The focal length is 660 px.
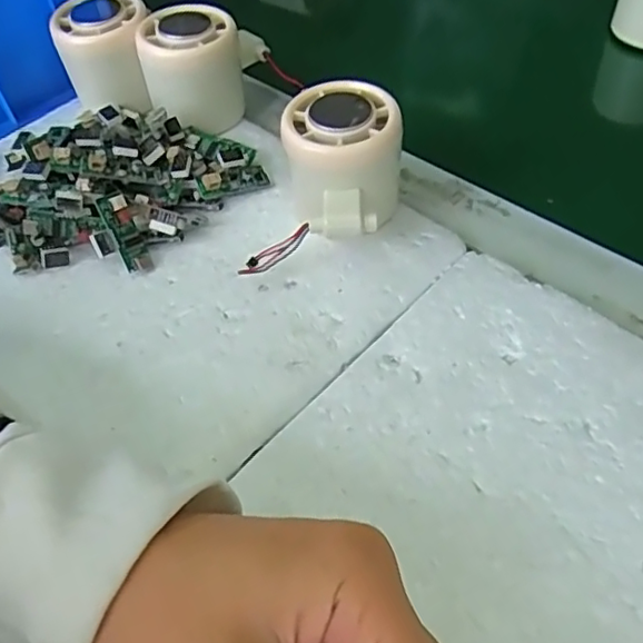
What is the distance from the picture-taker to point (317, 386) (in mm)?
281

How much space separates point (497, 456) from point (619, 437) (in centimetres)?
4.8

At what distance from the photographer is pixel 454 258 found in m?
0.319

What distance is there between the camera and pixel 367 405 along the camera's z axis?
27.1cm

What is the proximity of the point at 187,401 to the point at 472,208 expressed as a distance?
18.5 cm

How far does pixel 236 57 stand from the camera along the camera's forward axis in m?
0.376

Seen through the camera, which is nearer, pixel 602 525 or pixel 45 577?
pixel 45 577

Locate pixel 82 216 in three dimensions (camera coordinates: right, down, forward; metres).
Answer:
(-0.118, -0.052, 0.325)

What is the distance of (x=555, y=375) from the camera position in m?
0.274

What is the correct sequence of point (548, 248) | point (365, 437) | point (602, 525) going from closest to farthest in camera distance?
point (602, 525), point (365, 437), point (548, 248)

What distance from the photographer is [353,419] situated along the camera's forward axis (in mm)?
268

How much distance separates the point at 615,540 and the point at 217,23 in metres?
0.319

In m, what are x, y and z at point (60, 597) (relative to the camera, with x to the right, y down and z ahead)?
(-0.064, 0.068, 0.162)

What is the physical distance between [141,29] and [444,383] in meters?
0.252

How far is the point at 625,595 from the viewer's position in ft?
0.728

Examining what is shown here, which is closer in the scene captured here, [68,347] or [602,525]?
[602,525]

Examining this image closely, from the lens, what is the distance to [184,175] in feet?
1.114

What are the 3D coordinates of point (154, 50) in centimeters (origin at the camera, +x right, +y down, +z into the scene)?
(-9.1, -14.7, 35.6)

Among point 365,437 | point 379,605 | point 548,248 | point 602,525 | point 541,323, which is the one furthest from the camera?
point 548,248

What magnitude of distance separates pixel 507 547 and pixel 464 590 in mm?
22

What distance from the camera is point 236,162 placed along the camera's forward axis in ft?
1.137

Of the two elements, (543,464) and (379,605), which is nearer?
(379,605)

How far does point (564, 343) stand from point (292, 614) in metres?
0.175
